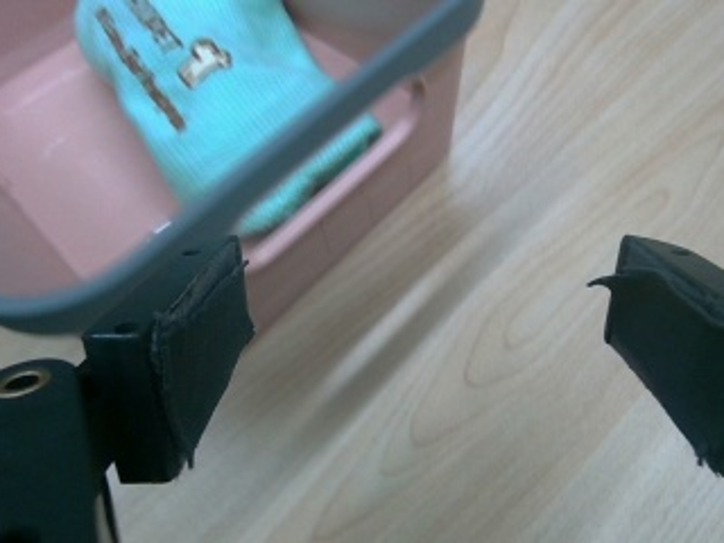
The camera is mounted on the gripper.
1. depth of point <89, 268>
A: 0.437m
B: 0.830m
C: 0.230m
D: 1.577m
C
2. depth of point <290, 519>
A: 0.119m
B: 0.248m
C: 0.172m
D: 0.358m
C
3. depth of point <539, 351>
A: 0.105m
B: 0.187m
B
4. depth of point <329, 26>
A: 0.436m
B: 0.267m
B
